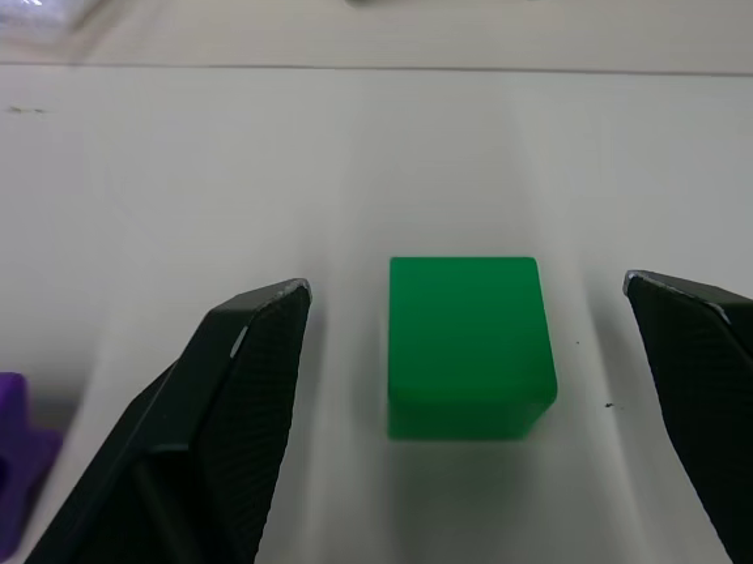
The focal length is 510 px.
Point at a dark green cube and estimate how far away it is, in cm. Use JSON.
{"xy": [468, 345], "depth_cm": 8.6}
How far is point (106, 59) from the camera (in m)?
0.18
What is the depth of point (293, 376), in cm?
9.2
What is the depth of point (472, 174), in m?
0.15
